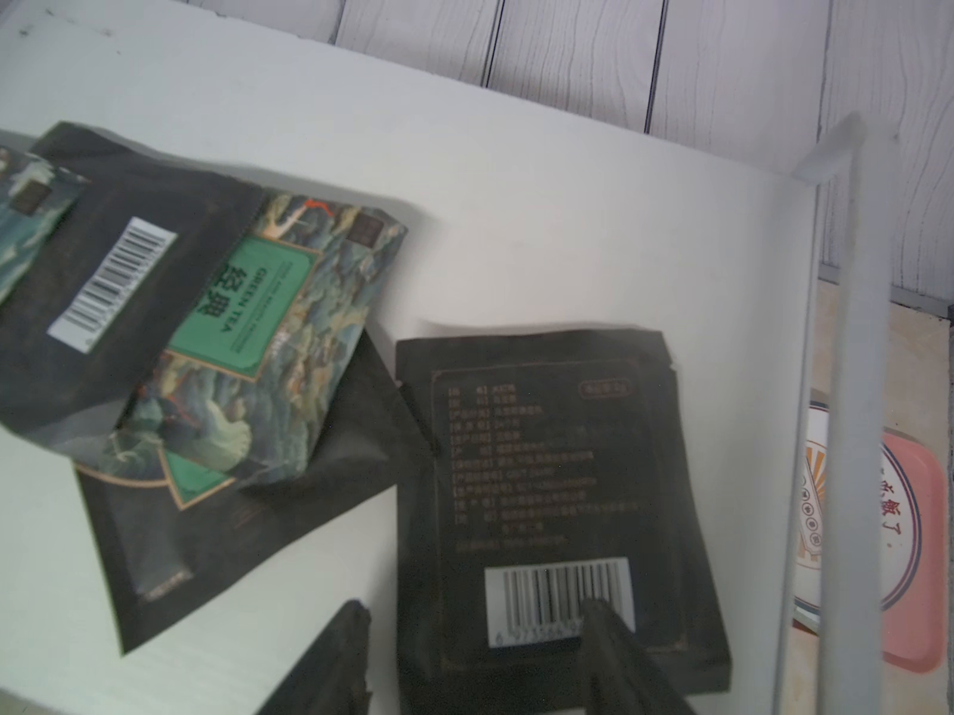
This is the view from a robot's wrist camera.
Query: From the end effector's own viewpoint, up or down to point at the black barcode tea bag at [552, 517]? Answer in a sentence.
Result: It has to go up to point at the black barcode tea bag at [552, 517].
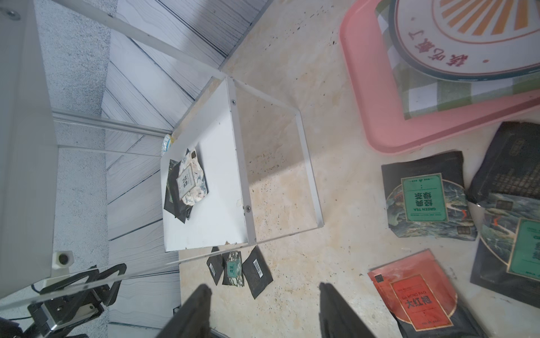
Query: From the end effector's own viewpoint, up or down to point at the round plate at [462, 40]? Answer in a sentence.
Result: It has to go up to point at the round plate.
